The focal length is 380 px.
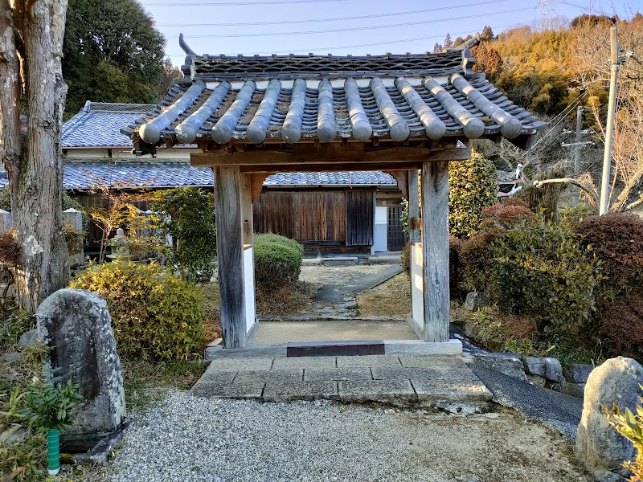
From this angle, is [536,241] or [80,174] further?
[80,174]

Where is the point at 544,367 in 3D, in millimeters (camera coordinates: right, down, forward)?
(2847, 1616, 4891)

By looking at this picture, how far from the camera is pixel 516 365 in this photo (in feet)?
15.5

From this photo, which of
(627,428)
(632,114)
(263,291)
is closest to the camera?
(627,428)

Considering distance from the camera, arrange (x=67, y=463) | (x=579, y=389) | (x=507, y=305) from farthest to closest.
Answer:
(x=507, y=305) > (x=579, y=389) > (x=67, y=463)

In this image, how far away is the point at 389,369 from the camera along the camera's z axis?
4453mm

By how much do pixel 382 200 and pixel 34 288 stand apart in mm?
13859

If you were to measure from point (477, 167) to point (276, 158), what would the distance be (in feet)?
19.2

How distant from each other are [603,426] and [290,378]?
2.82 m

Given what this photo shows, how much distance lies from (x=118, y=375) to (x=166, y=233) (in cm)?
454

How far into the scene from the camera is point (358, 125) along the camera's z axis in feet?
12.1

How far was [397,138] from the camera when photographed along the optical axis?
3.67 m

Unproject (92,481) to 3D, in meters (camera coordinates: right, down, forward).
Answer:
(-1.61, 1.69, 2.70)

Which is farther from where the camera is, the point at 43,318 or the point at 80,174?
the point at 80,174

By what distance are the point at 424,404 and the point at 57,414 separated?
3.14m

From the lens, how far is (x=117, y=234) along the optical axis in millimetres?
8758

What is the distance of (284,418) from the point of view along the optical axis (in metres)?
3.55

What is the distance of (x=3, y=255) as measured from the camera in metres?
5.50

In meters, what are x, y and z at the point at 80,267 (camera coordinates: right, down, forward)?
(-5.39, 0.60, 8.58)

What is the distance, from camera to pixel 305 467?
2871mm

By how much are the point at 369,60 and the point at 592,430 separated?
490 cm

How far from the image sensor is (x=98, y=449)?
296cm

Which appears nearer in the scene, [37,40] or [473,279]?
[37,40]
